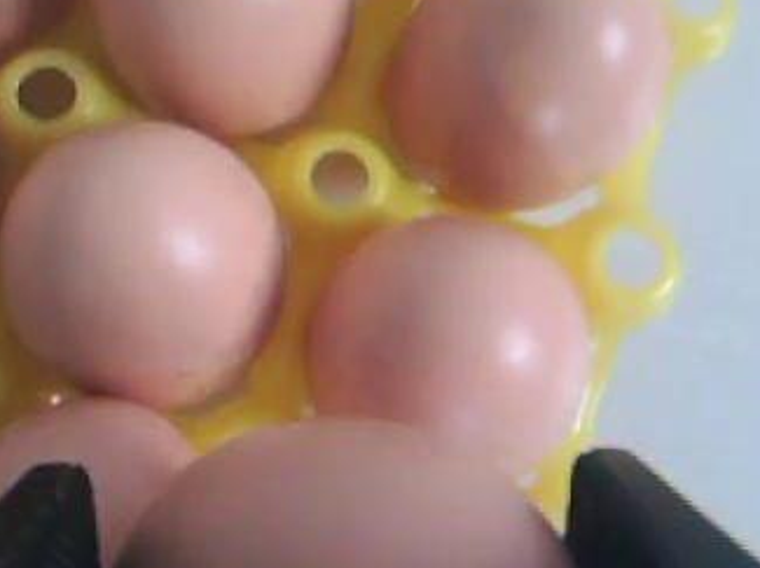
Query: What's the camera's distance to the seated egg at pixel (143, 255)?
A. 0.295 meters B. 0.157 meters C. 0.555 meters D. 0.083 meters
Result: B
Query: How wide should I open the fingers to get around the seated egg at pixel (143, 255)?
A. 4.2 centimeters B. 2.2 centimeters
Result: A
